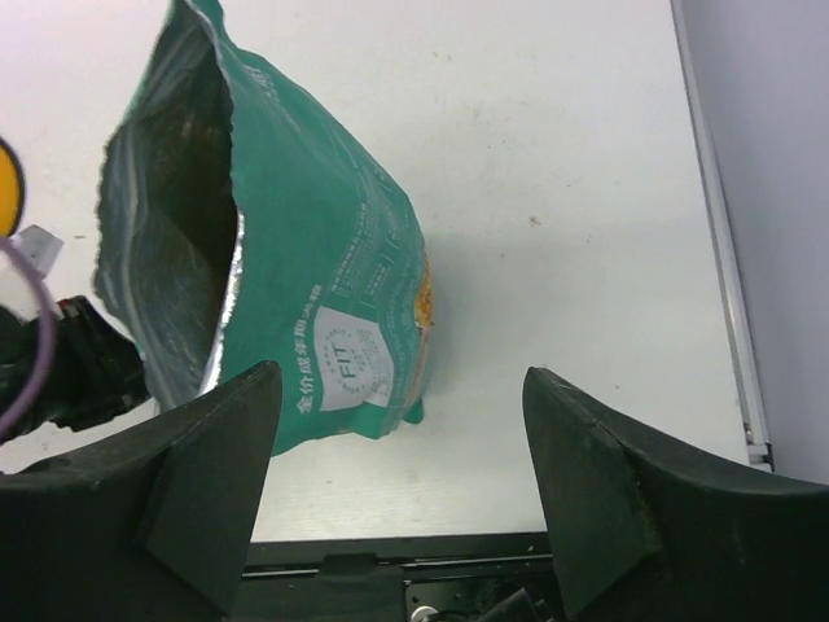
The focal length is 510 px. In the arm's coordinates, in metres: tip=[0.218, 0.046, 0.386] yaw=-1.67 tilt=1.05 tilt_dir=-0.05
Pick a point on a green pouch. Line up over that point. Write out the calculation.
Green pouch: at (261, 240)
Where the gripper would land: (441, 393)
Error right in the picture ≈ -0.052 m
Error up in the picture ≈ 0.047 m
Picture right, in the arm's axes = (cos(yaw), sin(yaw)) = (cos(-1.67), sin(-1.67)) = (-0.099, -0.995)
Picture up, in the arm's axes = (-sin(yaw), cos(yaw)) = (0.995, -0.099)
Move = error right · picture right + error up · picture up = -0.052 · (-0.099, -0.995) + 0.047 · (0.995, -0.099) = (0.052, 0.047) m
New position = tip + move = (0.218, 0.046) + (0.052, 0.047) = (0.270, 0.093) m
Length of the move = √(0.052² + 0.047²) = 0.070 m
Lined up to begin with (within 0.02 m)? 0.070 ≥ 0.02, so no
